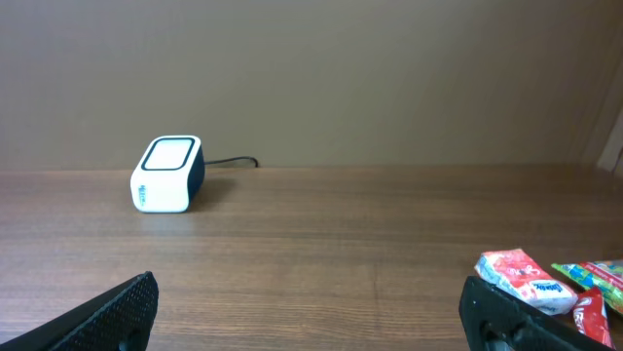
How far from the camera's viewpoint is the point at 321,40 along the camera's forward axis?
1.780 ft

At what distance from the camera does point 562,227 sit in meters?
0.436

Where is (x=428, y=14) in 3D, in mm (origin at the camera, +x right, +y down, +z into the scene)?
(200, -266, 521)

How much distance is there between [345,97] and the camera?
58.4 centimetres

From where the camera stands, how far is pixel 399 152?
62.8 centimetres

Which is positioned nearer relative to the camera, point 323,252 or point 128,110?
point 323,252

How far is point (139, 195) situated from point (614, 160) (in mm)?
856

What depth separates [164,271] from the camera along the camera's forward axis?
375 mm

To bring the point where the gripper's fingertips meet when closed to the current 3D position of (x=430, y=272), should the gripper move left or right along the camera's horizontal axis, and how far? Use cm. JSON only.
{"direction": "right", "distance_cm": 14.1}

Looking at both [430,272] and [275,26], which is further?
[275,26]

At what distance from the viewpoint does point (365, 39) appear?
1.773 feet

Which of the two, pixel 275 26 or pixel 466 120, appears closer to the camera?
pixel 275 26

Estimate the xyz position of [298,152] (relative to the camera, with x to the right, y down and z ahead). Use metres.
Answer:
(-0.021, -0.043, 0.633)

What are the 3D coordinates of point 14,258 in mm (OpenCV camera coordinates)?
(-379, 109, 404)

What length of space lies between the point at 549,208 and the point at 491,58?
0.268m

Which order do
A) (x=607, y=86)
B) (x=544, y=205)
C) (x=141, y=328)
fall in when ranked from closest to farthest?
(x=141, y=328), (x=544, y=205), (x=607, y=86)

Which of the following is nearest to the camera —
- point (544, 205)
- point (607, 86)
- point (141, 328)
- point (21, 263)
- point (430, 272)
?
point (141, 328)

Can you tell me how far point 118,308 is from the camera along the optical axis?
2.97 inches

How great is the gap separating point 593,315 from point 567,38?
1.553 ft

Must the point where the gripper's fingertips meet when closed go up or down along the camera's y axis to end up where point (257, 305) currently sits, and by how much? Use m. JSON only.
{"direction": "down", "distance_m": 0.101}

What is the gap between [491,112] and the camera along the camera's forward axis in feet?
1.937

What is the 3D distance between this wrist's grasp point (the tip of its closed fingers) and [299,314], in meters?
0.243

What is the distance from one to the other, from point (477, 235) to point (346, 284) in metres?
0.204

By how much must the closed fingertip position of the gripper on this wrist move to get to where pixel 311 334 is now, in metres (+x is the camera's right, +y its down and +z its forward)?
(0.003, 0.115, 0.198)

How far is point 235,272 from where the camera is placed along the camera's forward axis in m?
0.372

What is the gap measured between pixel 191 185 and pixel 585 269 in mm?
514

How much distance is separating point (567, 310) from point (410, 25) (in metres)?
0.451
